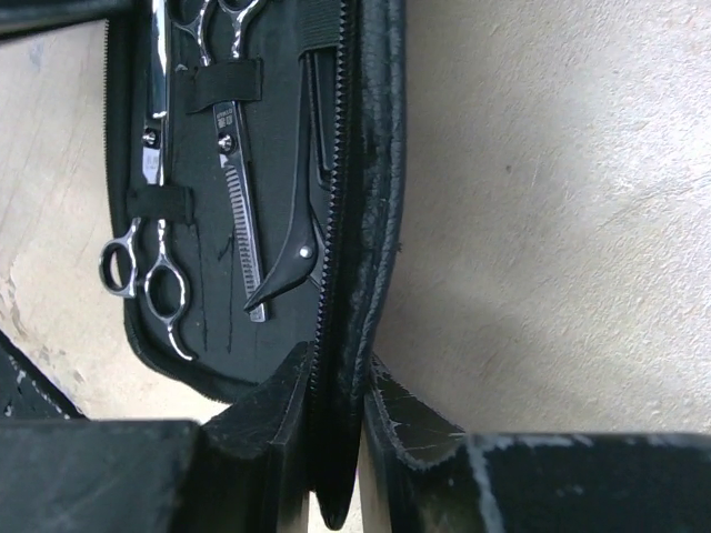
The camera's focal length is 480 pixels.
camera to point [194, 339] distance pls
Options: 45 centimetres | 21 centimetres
21 centimetres

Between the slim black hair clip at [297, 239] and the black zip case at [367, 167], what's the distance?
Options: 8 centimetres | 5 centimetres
8 centimetres

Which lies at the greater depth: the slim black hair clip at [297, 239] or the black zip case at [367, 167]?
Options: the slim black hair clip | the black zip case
the slim black hair clip

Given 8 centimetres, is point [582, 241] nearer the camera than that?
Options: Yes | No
No

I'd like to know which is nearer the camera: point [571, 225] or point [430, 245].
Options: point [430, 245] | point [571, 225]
point [571, 225]

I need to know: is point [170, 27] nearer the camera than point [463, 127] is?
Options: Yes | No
No

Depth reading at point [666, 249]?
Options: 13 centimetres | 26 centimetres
13 centimetres

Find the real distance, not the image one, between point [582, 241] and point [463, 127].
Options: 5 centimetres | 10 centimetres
5 centimetres

